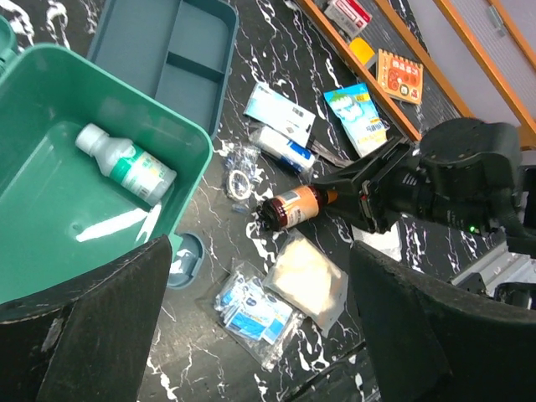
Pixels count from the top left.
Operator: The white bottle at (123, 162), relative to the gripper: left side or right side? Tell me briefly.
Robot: Pretty sure it's left.
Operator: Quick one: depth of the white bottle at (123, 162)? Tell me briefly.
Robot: 325 mm, roughly.
